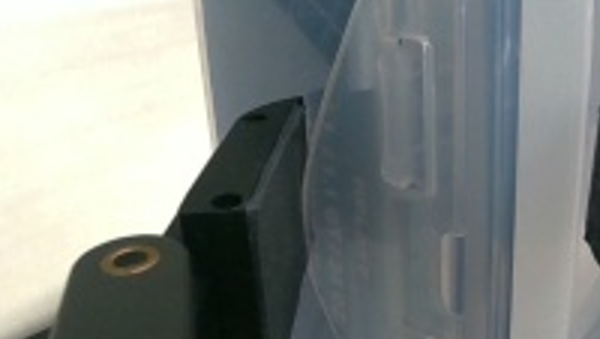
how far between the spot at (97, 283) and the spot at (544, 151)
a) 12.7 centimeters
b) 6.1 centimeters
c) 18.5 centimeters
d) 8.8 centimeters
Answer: d
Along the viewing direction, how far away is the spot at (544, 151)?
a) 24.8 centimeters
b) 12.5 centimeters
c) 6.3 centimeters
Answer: b
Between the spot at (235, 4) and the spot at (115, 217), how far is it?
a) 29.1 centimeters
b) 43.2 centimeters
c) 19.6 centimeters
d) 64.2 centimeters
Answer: a
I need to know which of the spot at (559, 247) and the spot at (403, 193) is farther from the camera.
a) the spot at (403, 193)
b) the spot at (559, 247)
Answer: b
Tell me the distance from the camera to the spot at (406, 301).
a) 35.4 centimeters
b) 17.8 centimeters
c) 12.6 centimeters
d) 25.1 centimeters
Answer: c
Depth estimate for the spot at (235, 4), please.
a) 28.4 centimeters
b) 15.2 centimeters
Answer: b
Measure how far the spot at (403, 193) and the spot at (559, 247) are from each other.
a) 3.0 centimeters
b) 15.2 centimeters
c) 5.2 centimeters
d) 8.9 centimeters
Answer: c
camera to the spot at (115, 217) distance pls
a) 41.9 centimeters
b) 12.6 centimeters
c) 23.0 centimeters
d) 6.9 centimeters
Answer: a
